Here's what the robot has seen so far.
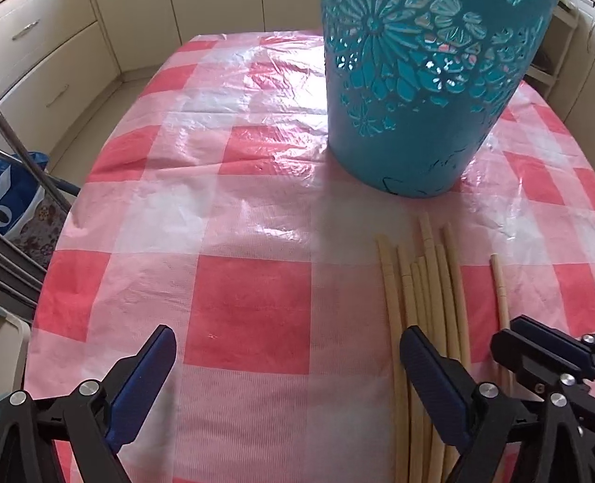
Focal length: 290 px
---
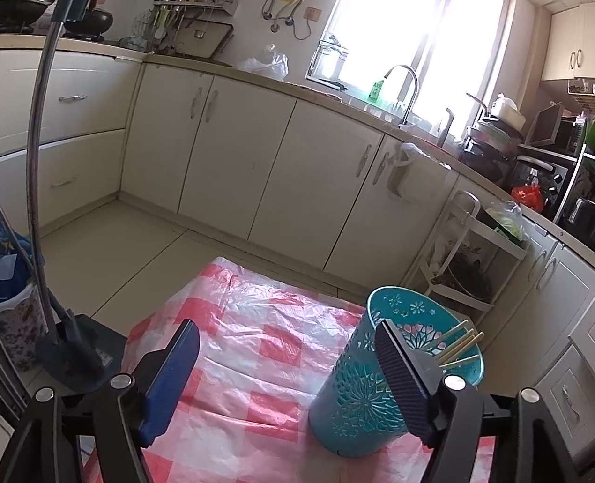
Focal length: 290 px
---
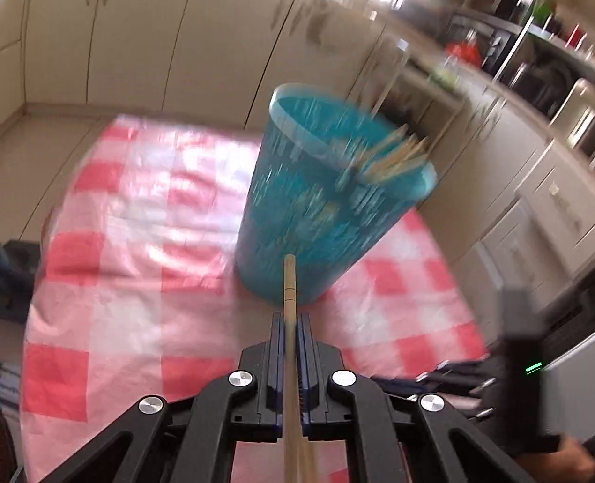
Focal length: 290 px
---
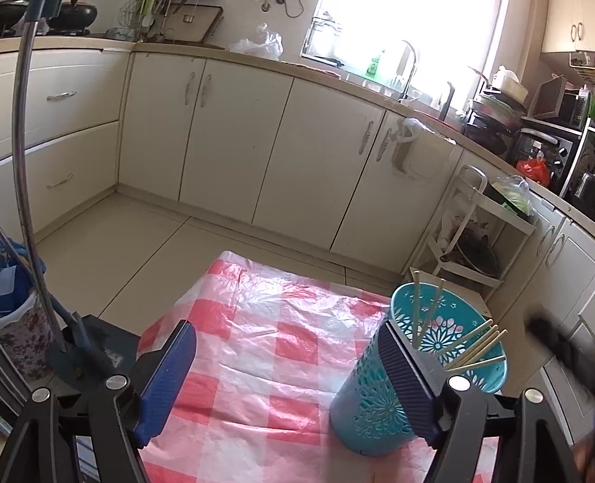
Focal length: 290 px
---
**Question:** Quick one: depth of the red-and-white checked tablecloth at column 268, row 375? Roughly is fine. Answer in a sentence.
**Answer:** The camera is 30 cm from the red-and-white checked tablecloth at column 268, row 375.

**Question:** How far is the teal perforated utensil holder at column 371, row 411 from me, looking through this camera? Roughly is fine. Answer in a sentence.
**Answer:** I'd estimate 21 cm.

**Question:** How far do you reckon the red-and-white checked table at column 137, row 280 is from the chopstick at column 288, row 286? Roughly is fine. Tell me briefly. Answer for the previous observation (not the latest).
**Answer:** roughly 15 cm

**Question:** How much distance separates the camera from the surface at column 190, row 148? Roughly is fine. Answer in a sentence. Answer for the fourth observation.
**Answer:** It's roughly 114 cm from the lens.

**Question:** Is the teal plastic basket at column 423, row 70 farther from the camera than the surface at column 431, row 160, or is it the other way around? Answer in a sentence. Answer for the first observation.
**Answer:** The surface at column 431, row 160 lies farther out.

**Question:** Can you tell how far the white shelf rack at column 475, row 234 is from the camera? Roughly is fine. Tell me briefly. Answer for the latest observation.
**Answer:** Roughly 110 cm.

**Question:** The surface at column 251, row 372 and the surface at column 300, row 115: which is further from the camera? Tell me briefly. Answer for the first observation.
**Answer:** The surface at column 300, row 115.

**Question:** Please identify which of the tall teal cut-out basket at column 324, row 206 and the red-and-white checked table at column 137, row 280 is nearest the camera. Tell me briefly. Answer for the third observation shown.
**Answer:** Going with the tall teal cut-out basket.

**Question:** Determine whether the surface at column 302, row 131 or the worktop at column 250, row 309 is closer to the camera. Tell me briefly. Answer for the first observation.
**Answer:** The worktop at column 250, row 309, I think.

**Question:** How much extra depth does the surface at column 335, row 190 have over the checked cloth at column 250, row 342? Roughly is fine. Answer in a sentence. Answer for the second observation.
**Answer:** It's 83 cm farther away.

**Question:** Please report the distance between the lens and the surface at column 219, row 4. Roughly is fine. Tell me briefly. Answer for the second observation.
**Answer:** 119 cm, roughly.

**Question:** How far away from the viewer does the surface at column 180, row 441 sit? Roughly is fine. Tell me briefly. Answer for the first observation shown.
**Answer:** Depth: 10 cm.

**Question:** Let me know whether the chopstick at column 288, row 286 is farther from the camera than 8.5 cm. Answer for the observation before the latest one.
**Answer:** Yes

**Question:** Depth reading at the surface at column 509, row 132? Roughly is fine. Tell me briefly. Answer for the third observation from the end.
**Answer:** 120 cm from the camera.

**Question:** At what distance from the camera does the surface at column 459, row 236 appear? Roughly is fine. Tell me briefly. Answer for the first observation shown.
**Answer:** Roughly 15 cm from the viewpoint.

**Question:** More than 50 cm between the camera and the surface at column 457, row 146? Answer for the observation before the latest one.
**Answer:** Yes

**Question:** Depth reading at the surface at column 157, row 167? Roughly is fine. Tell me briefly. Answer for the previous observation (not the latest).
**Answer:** About 31 cm.

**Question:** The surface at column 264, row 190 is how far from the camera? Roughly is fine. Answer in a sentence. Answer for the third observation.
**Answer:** It's about 19 cm away.

